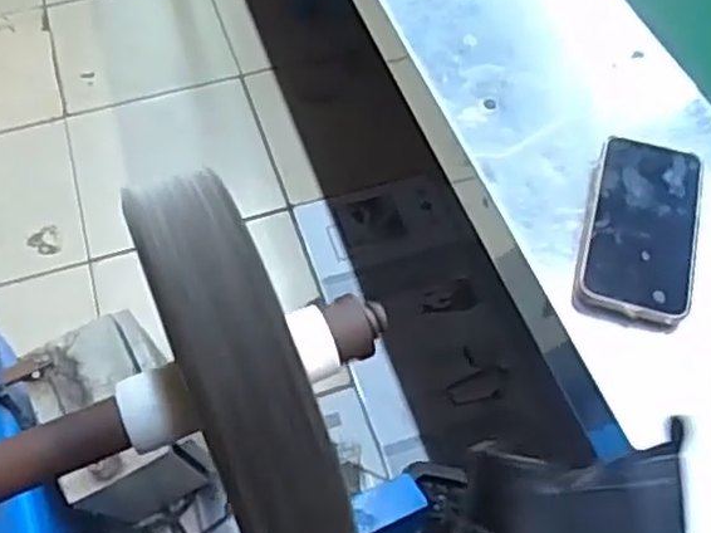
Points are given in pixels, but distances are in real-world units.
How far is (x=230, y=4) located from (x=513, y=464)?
182.4cm

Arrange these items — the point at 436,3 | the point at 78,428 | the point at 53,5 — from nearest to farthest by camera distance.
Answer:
the point at 78,428, the point at 436,3, the point at 53,5

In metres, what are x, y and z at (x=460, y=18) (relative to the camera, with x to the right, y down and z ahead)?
(0.104, -0.247, 0.785)

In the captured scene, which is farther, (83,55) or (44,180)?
(83,55)

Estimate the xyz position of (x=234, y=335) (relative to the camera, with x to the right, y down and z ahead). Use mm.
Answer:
(-58, 32, 379)

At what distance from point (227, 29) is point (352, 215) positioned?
65.6 cm

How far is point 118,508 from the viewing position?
121.6 cm

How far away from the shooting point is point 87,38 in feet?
6.248

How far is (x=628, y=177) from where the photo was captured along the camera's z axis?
64.3cm

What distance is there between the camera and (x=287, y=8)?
1756mm

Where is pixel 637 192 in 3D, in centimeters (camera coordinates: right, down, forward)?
(22.3, -5.9, 63.4)

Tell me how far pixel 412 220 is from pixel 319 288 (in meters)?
0.218

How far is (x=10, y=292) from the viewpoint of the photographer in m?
1.377

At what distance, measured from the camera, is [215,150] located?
65.61 inches

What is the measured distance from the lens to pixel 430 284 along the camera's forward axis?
57.40 inches

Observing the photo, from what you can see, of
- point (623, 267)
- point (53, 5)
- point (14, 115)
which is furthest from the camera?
point (53, 5)

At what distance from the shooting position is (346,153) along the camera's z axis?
156.0cm

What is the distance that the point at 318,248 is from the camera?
5.096 feet

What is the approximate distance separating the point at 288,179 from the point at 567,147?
100.1 centimetres

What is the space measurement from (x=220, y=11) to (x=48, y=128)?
0.531 meters

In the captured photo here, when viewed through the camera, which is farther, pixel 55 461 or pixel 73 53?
pixel 73 53

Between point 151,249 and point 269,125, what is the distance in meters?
1.352

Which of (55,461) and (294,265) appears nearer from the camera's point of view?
(55,461)
